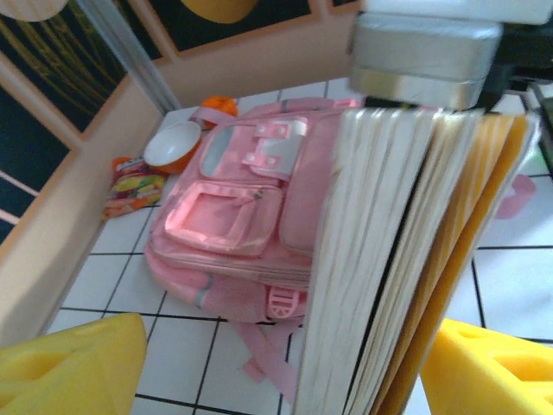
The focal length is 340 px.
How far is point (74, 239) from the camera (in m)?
0.621
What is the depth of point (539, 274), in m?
0.347
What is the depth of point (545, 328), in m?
0.318
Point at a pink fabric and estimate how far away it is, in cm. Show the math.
Pixel: (513, 203)
Edge pixels: (506, 218), (529, 178)
Size in the image = sqrt((529 - 506)^2 + (218 - 178)^2) = 46 px
True size ≈ 5.5 cm
Distance = focal length * true size / size in the image = 340 * 5.5 / 46 = 40.7 cm
